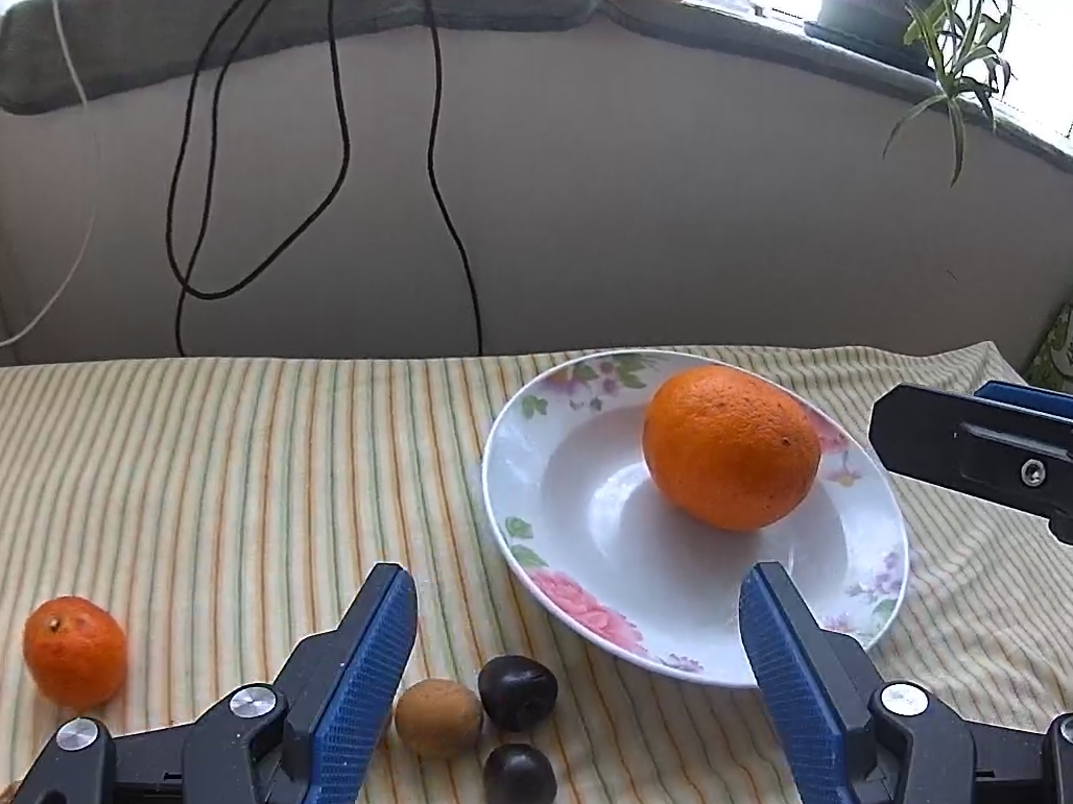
To swap the big orange at pixel (x=733, y=452) and the small round brown fruit at pixel (x=436, y=715), which way should someone at the camera slide the small round brown fruit at pixel (x=436, y=715), right or left?
right
Picture this frame reflected across its vertical center line. On which side of the big orange at pixel (x=733, y=452), left or right, does the small round brown fruit at pixel (x=436, y=715) land?
right
